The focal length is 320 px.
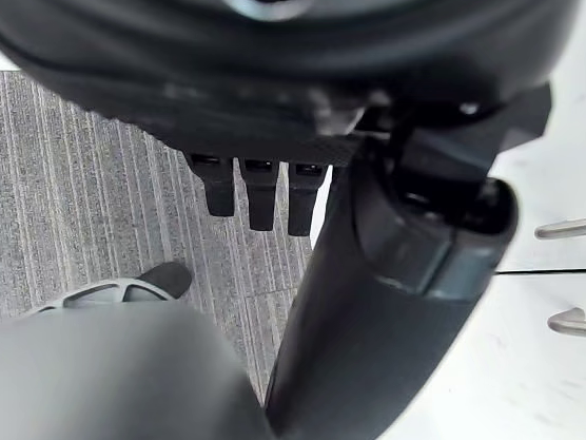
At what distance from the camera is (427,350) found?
58 millimetres

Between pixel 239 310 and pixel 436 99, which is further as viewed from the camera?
pixel 239 310

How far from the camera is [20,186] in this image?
0.56 m

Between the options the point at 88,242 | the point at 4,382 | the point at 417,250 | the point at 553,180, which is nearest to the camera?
the point at 417,250

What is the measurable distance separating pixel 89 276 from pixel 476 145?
2.088 ft

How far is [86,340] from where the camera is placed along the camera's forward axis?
12.3 centimetres

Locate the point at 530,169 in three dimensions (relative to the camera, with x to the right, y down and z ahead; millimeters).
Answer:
(162, -34, 212)

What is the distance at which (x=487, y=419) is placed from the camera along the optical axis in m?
0.28

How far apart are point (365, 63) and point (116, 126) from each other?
0.65m

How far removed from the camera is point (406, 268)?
0.05 meters

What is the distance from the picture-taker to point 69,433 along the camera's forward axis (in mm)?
76

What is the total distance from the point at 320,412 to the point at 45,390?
8.5 cm

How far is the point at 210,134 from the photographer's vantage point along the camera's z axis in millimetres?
73

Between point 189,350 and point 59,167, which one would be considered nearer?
point 189,350

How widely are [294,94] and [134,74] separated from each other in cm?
2.3

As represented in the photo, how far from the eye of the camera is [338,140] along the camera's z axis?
0.258 feet

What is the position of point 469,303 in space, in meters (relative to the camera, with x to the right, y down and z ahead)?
(0.030, 0.014, 0.053)

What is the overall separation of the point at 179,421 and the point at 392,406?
0.06 m

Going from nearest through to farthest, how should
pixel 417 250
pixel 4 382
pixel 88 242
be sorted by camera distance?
pixel 417 250 → pixel 4 382 → pixel 88 242

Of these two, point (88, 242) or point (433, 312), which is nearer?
point (433, 312)

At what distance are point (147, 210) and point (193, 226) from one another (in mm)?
81

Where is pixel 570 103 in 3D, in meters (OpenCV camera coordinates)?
(0.163, -0.068, 0.183)

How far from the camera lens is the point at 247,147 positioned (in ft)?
0.28
